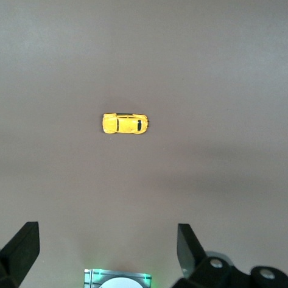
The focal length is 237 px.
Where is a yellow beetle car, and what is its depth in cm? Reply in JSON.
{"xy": [125, 123], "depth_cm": 53.6}
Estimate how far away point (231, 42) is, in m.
0.519
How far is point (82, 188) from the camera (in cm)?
61.7
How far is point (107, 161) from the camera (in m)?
0.597
